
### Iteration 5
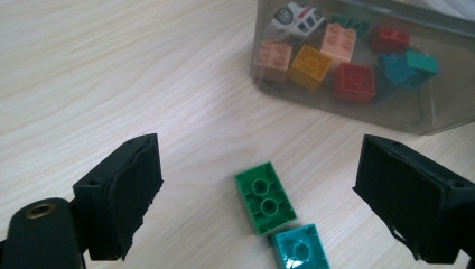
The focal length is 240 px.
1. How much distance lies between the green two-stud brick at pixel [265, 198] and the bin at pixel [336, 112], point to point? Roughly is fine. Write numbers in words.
twelve centimetres

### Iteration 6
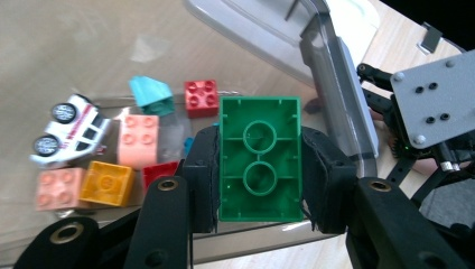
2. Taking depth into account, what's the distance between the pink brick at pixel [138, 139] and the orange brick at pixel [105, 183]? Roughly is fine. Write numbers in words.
four centimetres
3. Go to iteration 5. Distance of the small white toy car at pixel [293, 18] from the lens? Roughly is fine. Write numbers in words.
fourteen centimetres
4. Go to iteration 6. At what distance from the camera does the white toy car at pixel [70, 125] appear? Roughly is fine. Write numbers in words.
nineteen centimetres
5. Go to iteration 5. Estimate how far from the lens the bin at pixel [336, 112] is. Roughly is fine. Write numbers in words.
twenty-four centimetres
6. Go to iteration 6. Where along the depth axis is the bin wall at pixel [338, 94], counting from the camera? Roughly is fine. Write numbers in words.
fourteen centimetres
